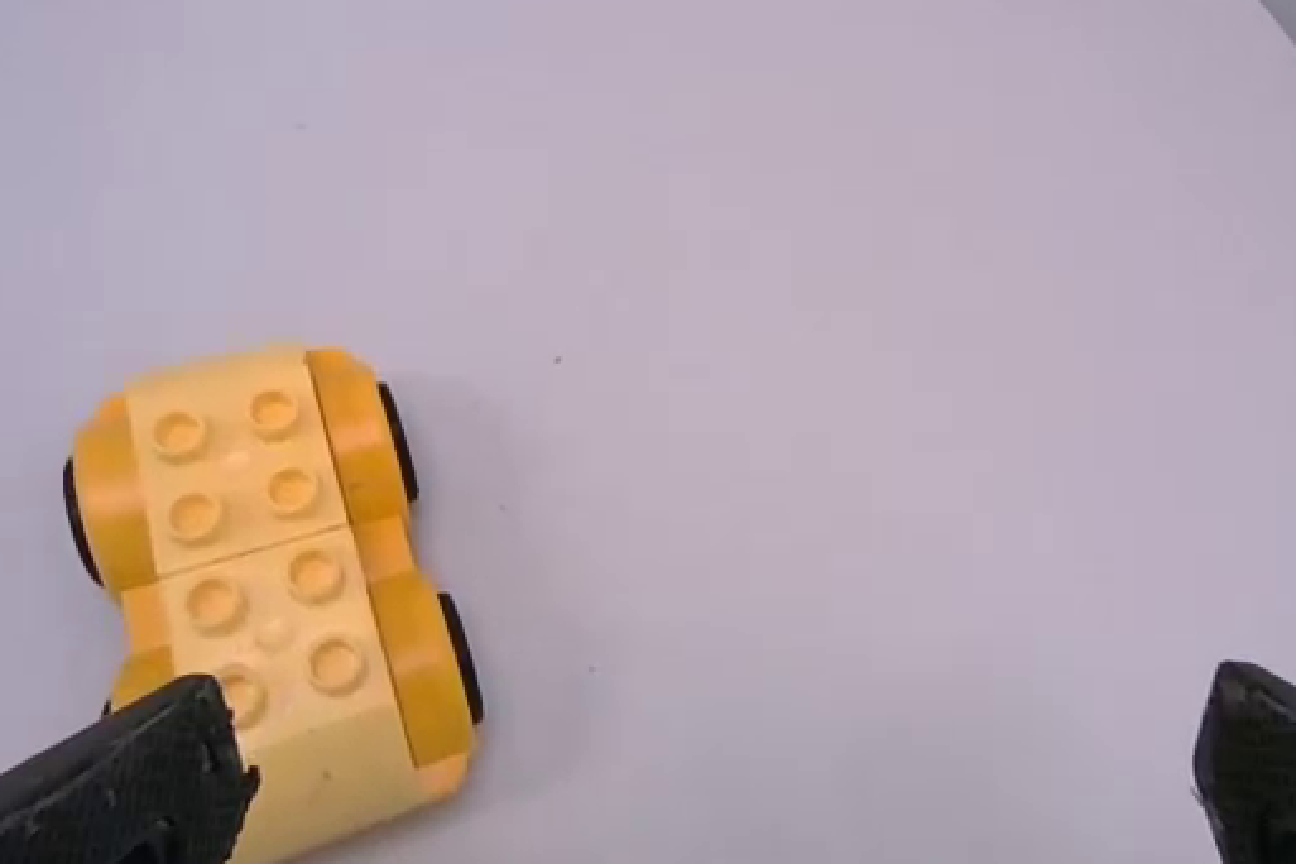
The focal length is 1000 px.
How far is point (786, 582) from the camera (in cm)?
23.2
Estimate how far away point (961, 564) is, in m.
0.24
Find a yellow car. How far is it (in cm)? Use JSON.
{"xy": [241, 488], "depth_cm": 17.4}
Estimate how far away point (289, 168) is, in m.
0.26
